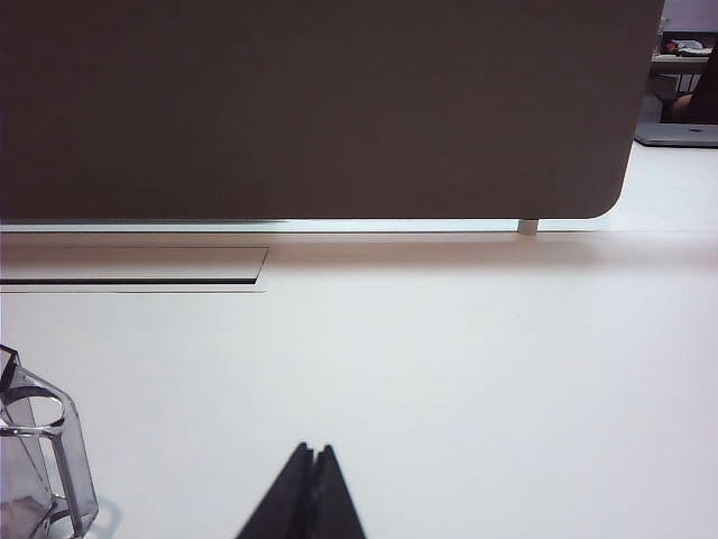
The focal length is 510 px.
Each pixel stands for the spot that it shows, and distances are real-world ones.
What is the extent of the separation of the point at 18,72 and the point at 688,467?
27.44 inches

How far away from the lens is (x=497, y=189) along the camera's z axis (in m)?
0.620

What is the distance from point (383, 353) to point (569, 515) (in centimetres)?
18.1

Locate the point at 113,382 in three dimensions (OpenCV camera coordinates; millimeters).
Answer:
(-187, 85, 382)

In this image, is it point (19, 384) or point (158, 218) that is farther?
point (158, 218)

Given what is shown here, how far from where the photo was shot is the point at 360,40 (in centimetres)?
53.7

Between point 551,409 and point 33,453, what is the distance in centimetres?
31.1

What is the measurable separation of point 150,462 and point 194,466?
2.8cm

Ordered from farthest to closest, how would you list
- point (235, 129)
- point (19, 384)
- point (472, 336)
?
1. point (235, 129)
2. point (472, 336)
3. point (19, 384)

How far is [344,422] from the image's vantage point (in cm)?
34.4

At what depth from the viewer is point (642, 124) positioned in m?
1.235

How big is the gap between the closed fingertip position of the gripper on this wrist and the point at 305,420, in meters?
0.261

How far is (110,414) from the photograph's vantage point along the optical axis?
35.0 centimetres

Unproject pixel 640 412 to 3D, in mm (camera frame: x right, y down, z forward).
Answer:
(192, 101, 358)

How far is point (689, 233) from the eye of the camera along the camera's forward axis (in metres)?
0.670

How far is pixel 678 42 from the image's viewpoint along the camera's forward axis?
139.79 inches

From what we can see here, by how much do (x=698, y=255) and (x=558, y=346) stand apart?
30.2 cm

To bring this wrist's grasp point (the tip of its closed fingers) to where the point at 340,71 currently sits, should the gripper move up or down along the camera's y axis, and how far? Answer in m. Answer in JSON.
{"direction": "up", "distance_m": 0.249}

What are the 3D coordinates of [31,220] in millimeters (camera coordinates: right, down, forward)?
(-417, -59, 641)

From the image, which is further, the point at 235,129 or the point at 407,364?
the point at 235,129

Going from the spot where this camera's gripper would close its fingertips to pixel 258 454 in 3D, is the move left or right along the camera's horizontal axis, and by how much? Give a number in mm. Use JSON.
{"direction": "left", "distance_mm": 58}

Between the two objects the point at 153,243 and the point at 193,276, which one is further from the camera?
the point at 153,243

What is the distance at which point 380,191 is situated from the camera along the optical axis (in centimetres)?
61.8

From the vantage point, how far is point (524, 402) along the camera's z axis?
1.201ft

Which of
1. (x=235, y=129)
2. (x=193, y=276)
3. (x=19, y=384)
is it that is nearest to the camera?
(x=19, y=384)

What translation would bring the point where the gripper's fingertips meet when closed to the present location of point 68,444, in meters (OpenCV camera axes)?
(-0.117, 0.038, 0.122)

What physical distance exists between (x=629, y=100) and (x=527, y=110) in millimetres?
113
